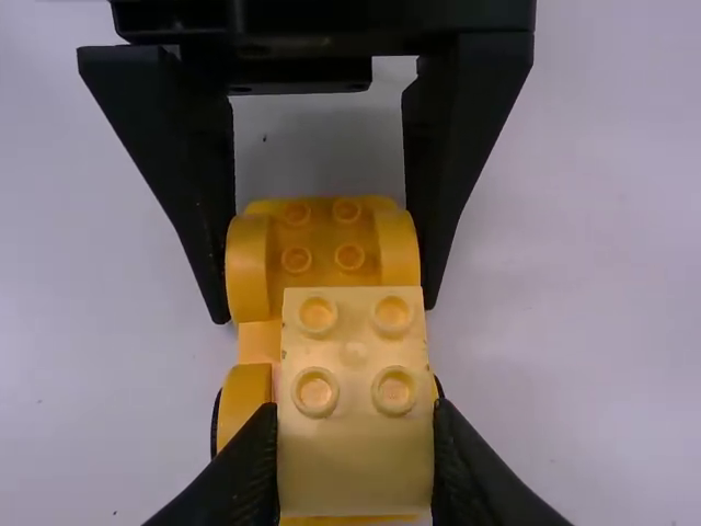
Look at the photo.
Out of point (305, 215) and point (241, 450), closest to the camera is point (241, 450).
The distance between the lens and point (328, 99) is 185 millimetres.
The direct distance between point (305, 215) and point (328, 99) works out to 77 millimetres.
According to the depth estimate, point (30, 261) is 153 millimetres from the camera.
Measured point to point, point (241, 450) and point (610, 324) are 133 millimetres apart.
